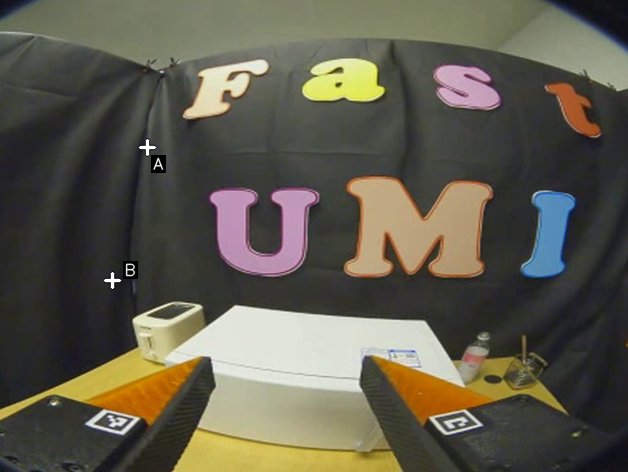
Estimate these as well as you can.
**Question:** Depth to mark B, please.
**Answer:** 30.3 inches

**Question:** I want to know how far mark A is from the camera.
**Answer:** 33.7 inches

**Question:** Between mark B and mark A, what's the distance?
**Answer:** 20.2 inches

